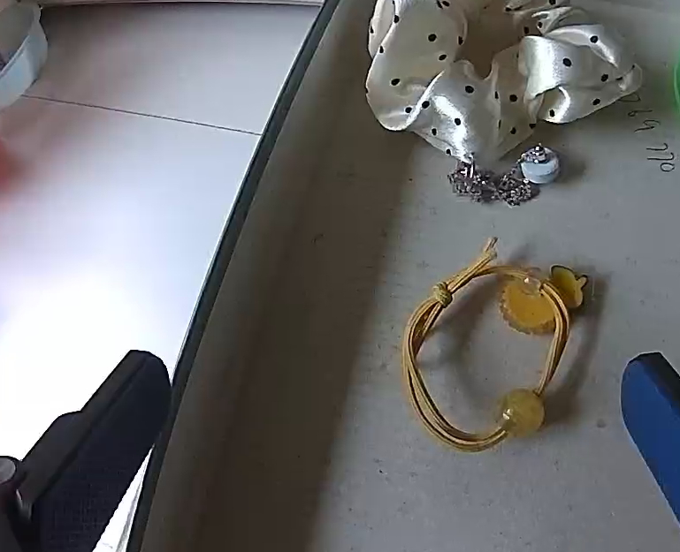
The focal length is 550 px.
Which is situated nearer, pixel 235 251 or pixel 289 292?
pixel 235 251

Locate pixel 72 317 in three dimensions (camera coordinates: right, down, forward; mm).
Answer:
(-492, 89, 918)

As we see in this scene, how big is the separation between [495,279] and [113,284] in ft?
2.887

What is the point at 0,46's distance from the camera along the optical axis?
3.707 ft

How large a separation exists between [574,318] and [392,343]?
54 millimetres

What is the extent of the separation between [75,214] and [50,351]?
0.275 m

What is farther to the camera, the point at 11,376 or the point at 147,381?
the point at 11,376

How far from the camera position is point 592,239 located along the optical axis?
15.5cm

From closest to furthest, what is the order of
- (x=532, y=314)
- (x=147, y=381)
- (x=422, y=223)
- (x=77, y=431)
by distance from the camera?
1. (x=77, y=431)
2. (x=147, y=381)
3. (x=532, y=314)
4. (x=422, y=223)

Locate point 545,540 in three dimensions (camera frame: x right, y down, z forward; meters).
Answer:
(0.054, 0.076, 0.132)

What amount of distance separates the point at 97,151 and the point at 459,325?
3.479 feet

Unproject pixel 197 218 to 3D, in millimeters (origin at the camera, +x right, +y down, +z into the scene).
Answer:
(-245, -94, 911)

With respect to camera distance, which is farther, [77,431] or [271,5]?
[271,5]

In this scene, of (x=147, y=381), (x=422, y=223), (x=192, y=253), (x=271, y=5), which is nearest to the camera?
(x=147, y=381)

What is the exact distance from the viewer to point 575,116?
0.495 feet

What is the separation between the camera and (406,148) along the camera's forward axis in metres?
0.181

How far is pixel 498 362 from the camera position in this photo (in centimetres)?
15.1

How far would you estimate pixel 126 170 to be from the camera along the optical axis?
0.991 metres

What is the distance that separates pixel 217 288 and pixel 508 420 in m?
0.085

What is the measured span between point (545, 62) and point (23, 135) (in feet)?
4.324

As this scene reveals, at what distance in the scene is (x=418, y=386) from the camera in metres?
0.144

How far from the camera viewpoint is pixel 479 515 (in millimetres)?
139

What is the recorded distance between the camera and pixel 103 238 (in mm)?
954
